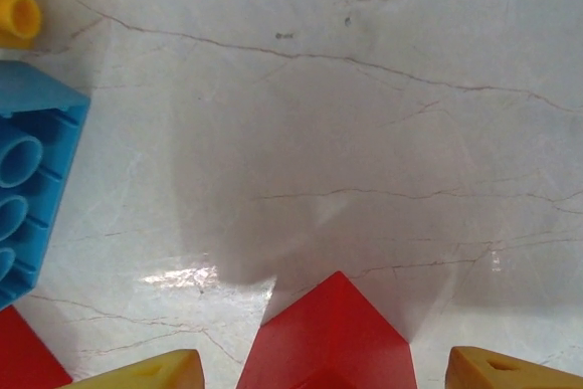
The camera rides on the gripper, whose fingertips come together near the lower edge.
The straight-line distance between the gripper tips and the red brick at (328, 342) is 17 millimeters.
